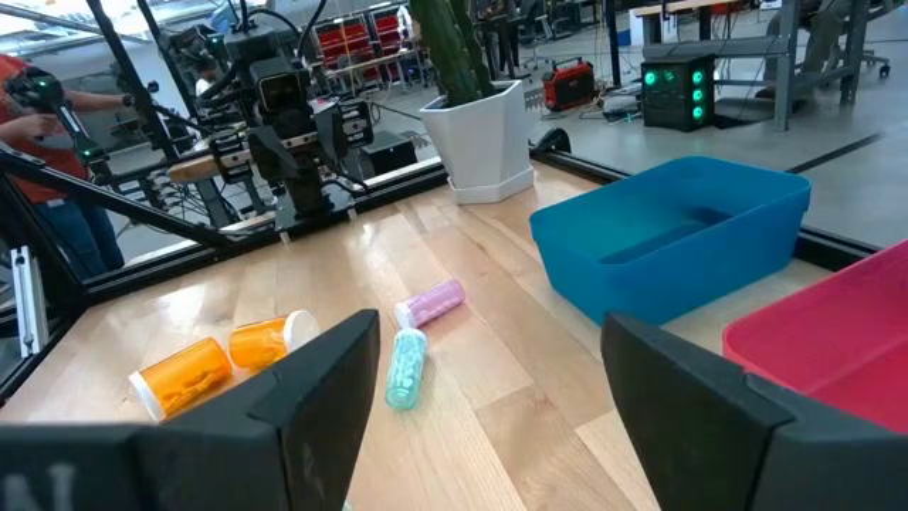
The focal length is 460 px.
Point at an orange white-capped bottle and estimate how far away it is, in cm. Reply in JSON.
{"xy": [168, 383], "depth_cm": 37.4}
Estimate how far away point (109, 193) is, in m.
0.646
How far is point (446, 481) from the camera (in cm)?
26.2
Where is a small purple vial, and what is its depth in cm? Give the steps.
Position in the image: (436, 300)
Endpoints: (397, 320), (462, 289)
Span in pixels = √((462 − 397)² + (320 − 289)²) = 72 px
True span ≈ 6.7 cm
Depth = focal length × true span / span in pixels = 460 × 6.7 / 72 = 42.8 cm
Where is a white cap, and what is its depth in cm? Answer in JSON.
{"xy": [301, 325], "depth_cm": 40.1}
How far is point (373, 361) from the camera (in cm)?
9.5
